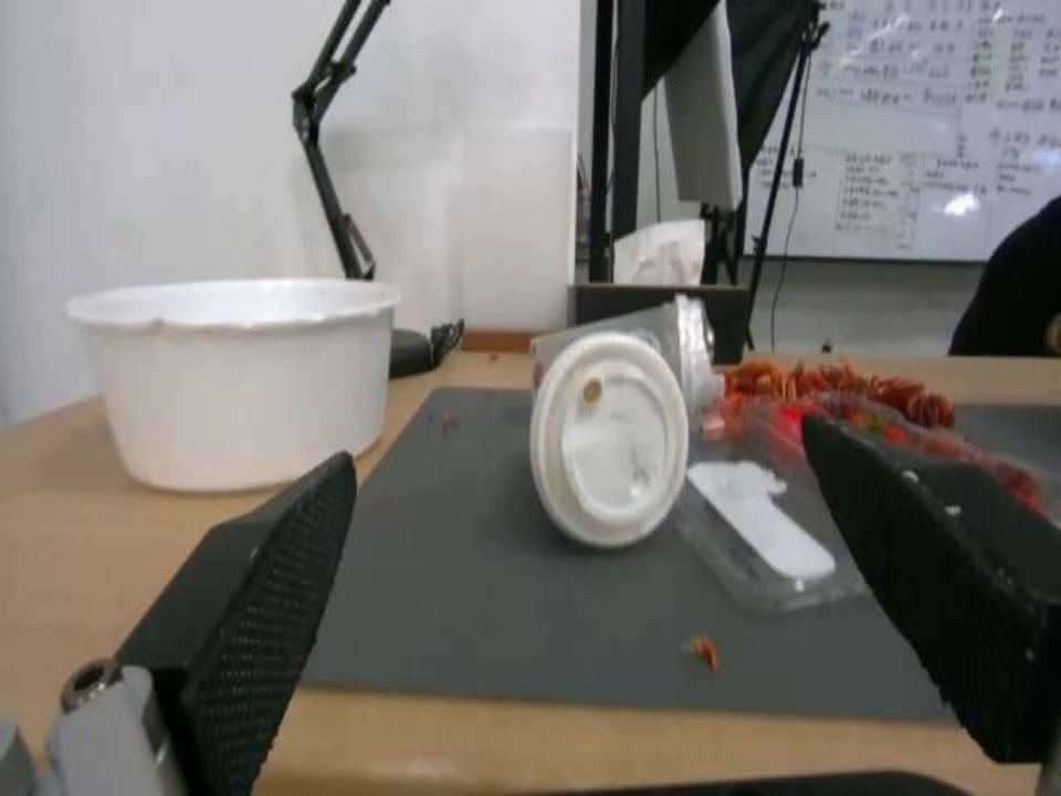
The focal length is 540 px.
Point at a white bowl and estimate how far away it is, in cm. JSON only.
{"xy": [238, 377], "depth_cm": 33.5}
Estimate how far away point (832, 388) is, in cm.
51.6
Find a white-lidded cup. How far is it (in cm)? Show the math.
Location: (609, 439)
Endpoints: (529, 440), (689, 440)
Apparent size = 689 - 529 = 160 px
Real size: about 8.8 cm
Distance = focal length * real size / apparent size = 540 * 8.8 / 160 = 29.7 cm
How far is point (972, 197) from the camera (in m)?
2.342
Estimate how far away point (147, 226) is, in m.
0.803
